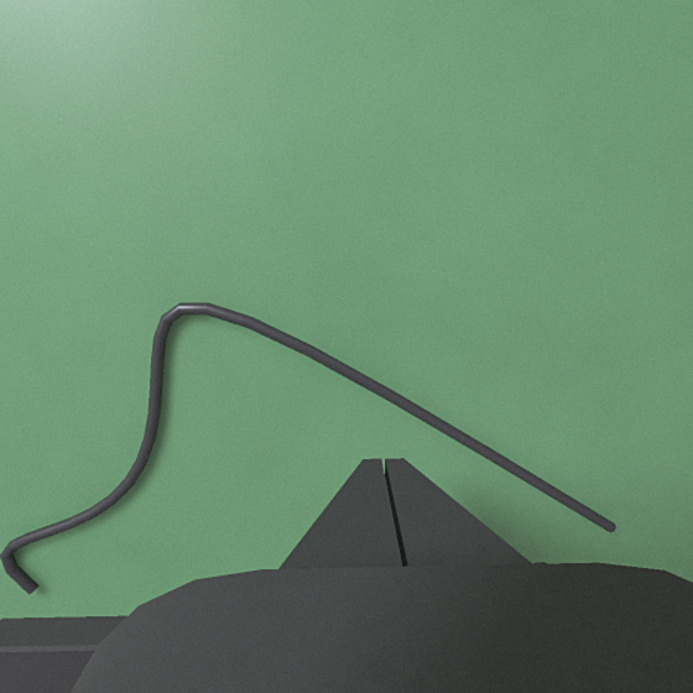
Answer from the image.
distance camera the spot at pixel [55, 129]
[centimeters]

15 cm

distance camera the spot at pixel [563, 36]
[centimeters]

15 cm

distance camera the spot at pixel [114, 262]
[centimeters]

16 cm

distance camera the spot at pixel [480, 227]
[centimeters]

16 cm

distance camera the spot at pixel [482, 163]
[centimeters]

16 cm

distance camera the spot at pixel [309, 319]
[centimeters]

17 cm

